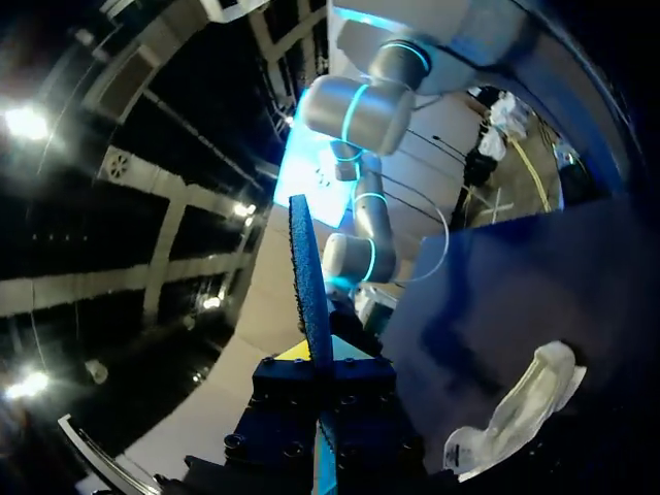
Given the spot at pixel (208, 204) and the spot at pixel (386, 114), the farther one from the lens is the spot at pixel (208, 204).
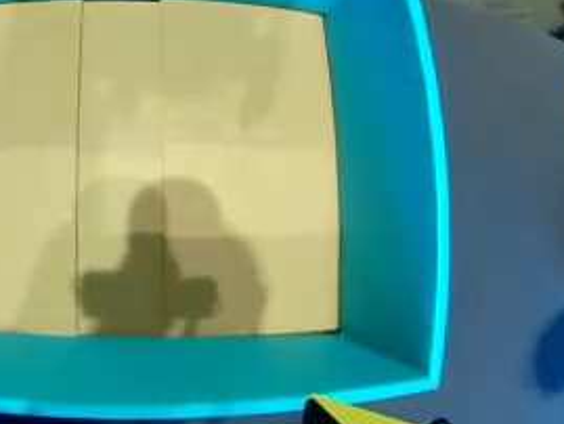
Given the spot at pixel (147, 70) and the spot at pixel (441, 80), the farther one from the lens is the spot at pixel (441, 80).
